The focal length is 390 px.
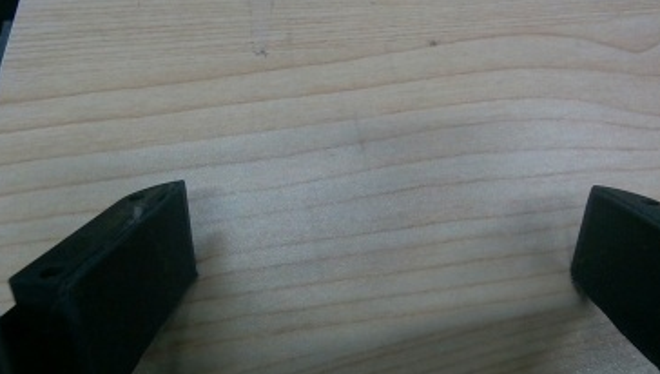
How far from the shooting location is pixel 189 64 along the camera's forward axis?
0.127 metres

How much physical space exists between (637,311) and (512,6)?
4.20 inches

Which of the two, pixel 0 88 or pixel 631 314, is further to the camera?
pixel 0 88

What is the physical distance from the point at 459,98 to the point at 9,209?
0.424 ft

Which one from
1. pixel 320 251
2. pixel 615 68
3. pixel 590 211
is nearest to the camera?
pixel 590 211

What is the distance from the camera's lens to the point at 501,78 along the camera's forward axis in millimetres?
120

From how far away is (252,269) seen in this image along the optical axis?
0.323 ft

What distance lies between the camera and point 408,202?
10.4cm

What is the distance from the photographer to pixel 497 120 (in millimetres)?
114

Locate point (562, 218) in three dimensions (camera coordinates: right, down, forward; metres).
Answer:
(0.061, 0.008, 0.100)

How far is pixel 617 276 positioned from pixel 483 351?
0.032m

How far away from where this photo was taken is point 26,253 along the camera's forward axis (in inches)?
4.05

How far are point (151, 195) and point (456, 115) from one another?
0.084 metres

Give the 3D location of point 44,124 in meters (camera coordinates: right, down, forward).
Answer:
(-0.084, -0.019, 0.119)

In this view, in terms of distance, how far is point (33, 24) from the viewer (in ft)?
0.449

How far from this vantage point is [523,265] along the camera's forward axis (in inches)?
3.77

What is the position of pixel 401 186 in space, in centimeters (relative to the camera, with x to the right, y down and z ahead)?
(1.9, 0.0, 10.6)

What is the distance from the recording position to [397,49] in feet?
0.414

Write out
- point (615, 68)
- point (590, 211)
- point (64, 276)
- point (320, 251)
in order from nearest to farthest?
point (64, 276), point (590, 211), point (320, 251), point (615, 68)

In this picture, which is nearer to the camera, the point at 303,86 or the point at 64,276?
the point at 64,276

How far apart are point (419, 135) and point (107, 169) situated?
0.290 feet
